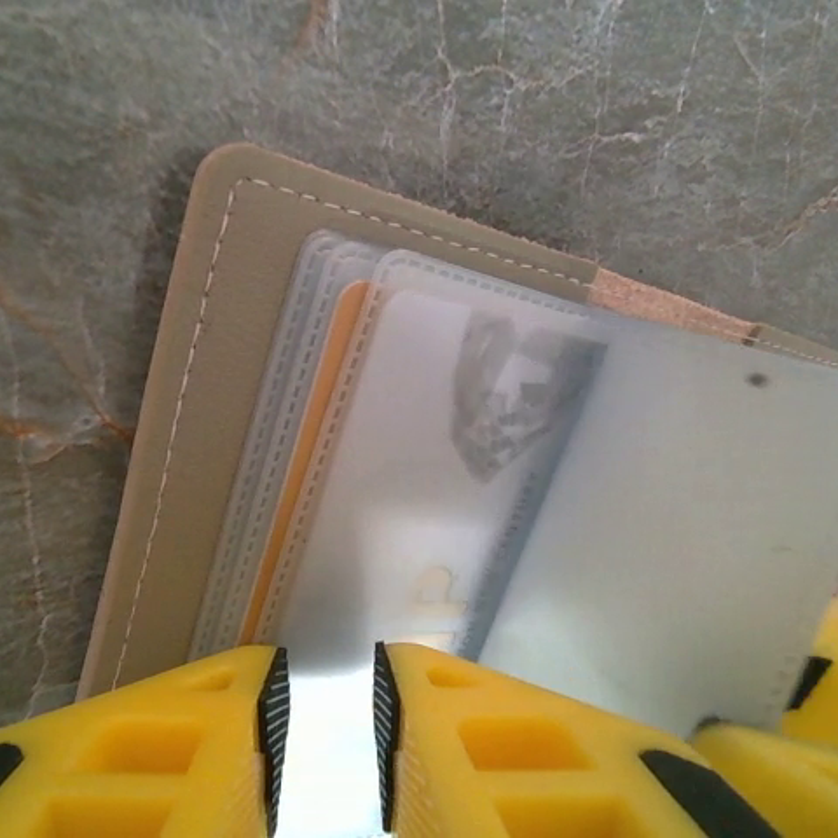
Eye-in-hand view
1. Checking: how far is the orange-yellow plastic card at 304,454 from my camera right now?
8.7 centimetres
2. Does the direction the gripper faces take it within 1.3 centimetres of the orange-yellow plastic card at 304,454? Return a boolean.
false
